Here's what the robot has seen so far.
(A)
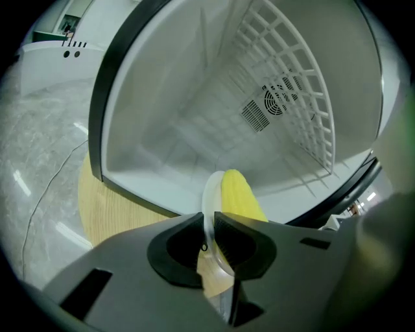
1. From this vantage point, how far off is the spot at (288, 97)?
7.4 in
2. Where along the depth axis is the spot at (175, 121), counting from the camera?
9.3 in
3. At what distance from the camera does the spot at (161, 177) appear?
5.6 in
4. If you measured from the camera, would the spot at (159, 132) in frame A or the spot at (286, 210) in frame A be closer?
the spot at (159, 132) in frame A
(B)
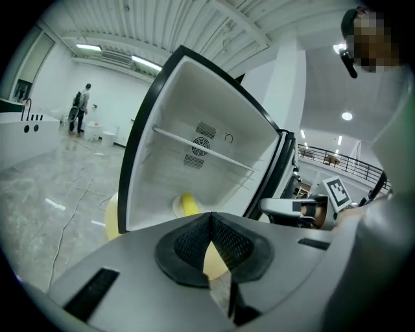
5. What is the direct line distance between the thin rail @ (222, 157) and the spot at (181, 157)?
7.7 in
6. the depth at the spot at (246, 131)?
15.3 in
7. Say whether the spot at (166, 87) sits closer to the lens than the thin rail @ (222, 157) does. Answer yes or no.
yes
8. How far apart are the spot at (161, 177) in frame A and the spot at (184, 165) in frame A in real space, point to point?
2.4 in
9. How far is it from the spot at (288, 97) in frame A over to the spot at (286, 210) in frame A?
12.2 in
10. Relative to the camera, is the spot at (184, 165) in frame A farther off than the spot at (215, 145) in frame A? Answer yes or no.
no
